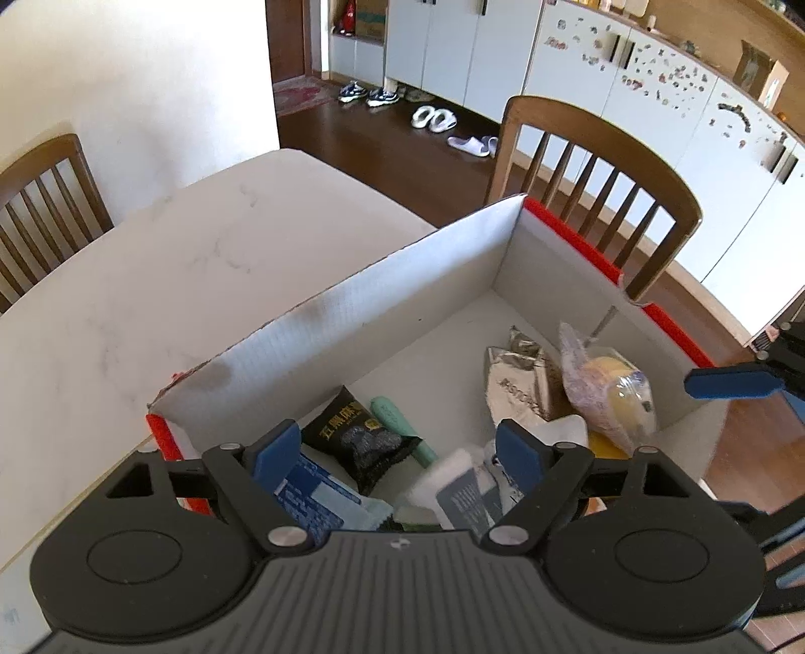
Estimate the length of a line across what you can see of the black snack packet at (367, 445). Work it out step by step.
Real size ≈ 5.7 cm
Edges: (326, 407), (390, 466)
Apparent size = √((390 - 326)² + (466 - 407)²) = 87 px
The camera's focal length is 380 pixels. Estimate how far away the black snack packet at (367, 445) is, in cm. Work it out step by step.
Depth = focal length × real size / apparent size = 380 × 5.7 / 87 = 24.9 cm
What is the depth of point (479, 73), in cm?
162.9
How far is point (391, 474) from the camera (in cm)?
24.5
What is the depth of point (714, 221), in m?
1.175
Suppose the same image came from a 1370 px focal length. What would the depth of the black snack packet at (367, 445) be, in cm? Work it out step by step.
Depth = focal length × real size / apparent size = 1370 × 5.7 / 87 = 89.8 cm
